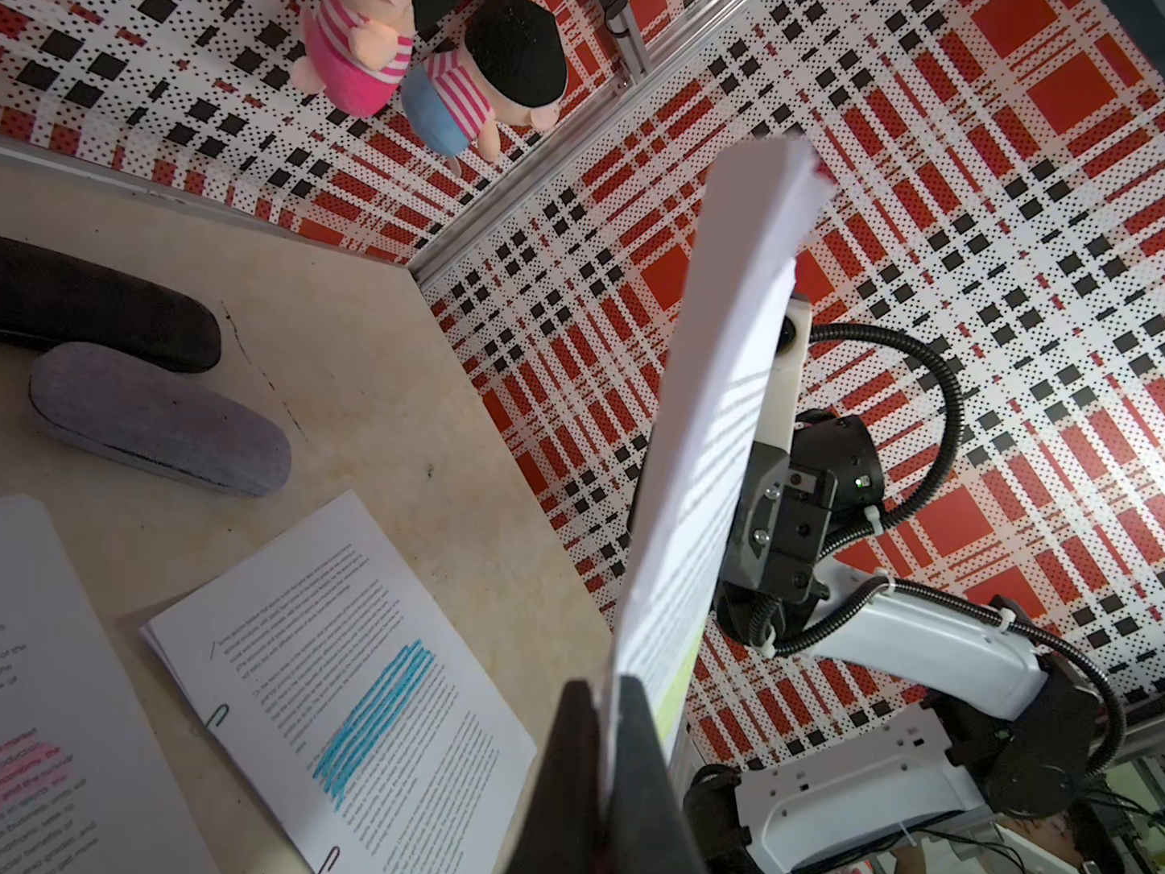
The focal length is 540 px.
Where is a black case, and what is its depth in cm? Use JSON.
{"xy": [17, 292], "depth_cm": 32.8}
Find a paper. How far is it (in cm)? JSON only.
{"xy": [317, 658], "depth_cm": 40.2}
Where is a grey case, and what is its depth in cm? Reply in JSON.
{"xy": [108, 403], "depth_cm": 33.5}
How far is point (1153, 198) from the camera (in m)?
0.640
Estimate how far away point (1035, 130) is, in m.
0.672
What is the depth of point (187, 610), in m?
0.344
